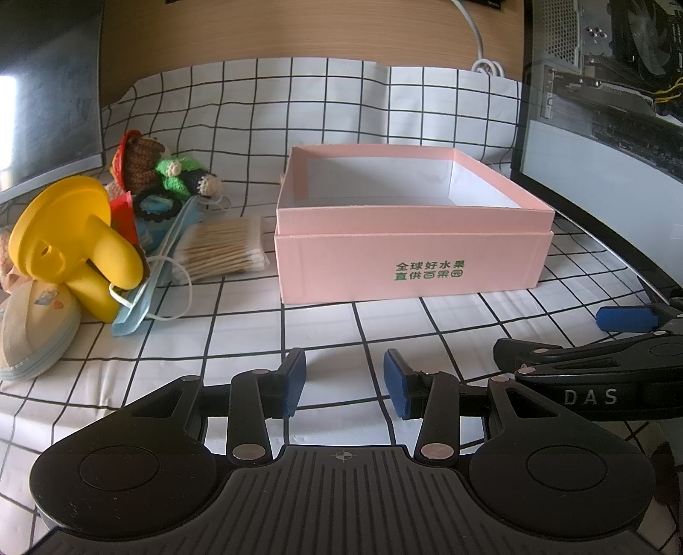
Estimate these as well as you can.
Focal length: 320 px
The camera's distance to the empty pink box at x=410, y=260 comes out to 20.1 centimetres.
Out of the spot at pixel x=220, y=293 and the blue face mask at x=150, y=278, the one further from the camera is the spot at pixel x=220, y=293.
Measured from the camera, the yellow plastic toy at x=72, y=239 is 15.4 centimetres away.
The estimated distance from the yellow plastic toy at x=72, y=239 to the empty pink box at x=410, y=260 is 22.7 centimetres.
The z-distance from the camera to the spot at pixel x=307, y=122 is 37.1 centimetres.
